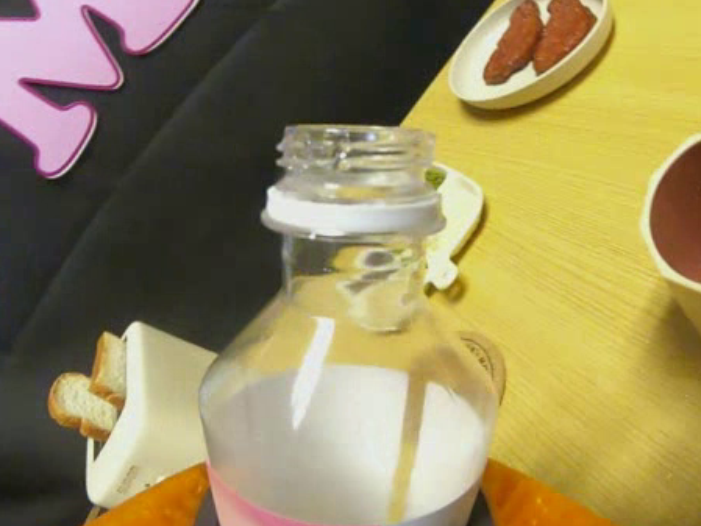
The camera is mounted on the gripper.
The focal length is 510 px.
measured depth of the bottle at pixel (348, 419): 0.079 m
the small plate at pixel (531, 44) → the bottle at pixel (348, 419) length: 0.535 m
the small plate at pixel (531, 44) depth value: 0.478 m
